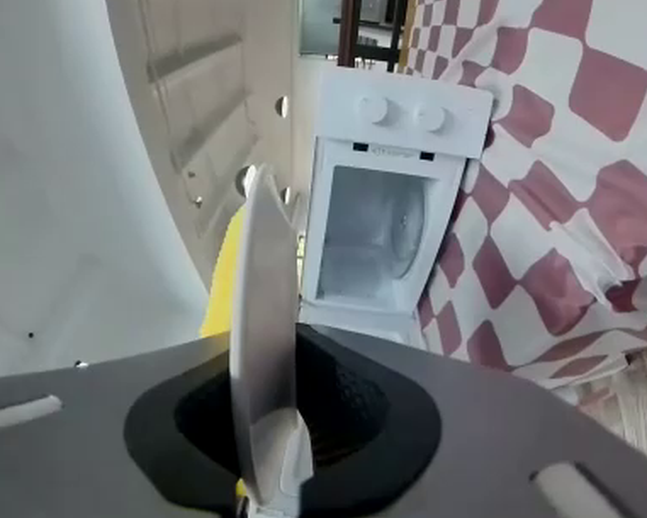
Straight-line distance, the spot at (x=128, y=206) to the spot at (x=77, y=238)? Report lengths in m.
About 1.239m.
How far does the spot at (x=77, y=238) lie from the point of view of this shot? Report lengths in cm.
About 212.5cm.
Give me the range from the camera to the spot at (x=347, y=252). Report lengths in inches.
About 28.0in.
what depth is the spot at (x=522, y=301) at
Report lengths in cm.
About 26.1cm.
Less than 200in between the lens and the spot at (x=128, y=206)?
Yes.
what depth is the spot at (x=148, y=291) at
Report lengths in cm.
About 288.0cm.
